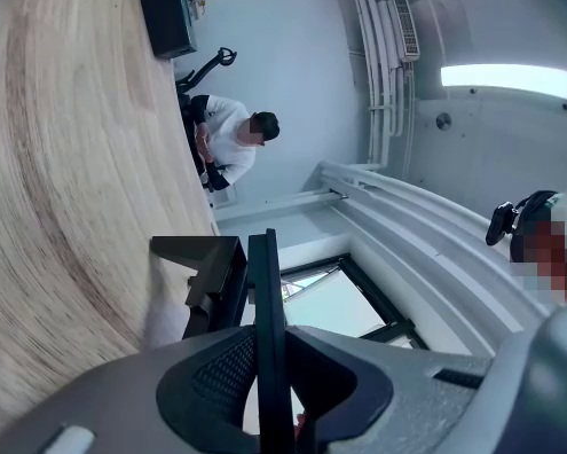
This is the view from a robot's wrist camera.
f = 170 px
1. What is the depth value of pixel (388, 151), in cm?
215.0 cm
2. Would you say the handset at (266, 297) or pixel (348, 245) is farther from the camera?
Pixel (348, 245)
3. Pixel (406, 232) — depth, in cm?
121.5 cm
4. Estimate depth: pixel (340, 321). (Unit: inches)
50.9 in
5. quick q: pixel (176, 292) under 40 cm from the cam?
Yes
